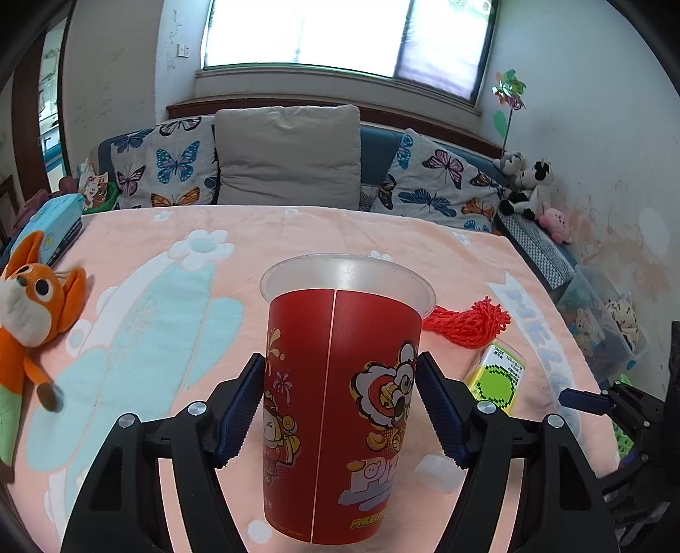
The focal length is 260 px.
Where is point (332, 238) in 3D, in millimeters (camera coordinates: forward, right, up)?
(389, -10, 76)

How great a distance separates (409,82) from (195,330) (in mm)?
2016

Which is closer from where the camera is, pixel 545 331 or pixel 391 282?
pixel 391 282

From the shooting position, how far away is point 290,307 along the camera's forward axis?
0.334 feet

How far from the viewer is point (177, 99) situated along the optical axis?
1011 millimetres

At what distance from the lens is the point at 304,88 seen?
1328mm

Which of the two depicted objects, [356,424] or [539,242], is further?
[539,242]

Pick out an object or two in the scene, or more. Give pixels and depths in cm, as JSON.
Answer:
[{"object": "red cup", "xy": [340, 408], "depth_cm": 8.7}]

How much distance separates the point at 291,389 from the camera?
9.3 cm

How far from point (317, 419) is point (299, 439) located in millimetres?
12

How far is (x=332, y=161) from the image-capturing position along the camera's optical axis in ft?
3.079

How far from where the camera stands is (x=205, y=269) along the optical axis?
0.307 meters

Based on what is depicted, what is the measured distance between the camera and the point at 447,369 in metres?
0.257

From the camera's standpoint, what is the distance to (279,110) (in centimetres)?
85.0

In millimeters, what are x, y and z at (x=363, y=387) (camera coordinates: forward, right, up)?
(90, 9, -35)

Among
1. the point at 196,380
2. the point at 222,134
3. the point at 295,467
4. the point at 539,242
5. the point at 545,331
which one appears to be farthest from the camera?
the point at 539,242

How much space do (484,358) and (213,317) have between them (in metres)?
0.284

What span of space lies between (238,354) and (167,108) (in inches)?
60.42
